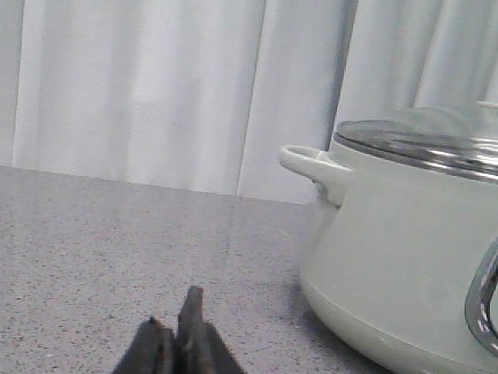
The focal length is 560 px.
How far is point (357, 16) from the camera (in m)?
0.70
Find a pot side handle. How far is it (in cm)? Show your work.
Pixel: (313, 163)
Edges: (283, 147), (345, 189)
Apparent size = sqrt((345 - 283)^2 + (189 - 147)^2) = 75 px
Physical size ≈ 5.0 cm
Depth = focal length * physical size / apparent size = 560 * 5.0 / 75 = 37.3 cm
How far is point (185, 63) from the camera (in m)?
0.74
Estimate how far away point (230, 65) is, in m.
0.73
